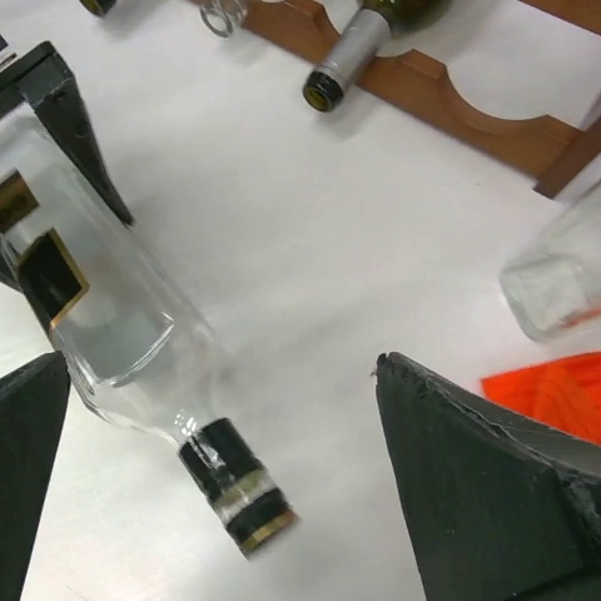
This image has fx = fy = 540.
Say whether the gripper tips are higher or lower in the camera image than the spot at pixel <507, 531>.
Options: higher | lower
higher
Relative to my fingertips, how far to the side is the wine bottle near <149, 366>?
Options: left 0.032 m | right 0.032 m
left 0.032 m
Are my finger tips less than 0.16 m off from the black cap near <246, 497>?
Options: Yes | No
Yes
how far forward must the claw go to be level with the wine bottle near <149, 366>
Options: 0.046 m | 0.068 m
0.046 m
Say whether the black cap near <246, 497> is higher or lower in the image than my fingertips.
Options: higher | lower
lower
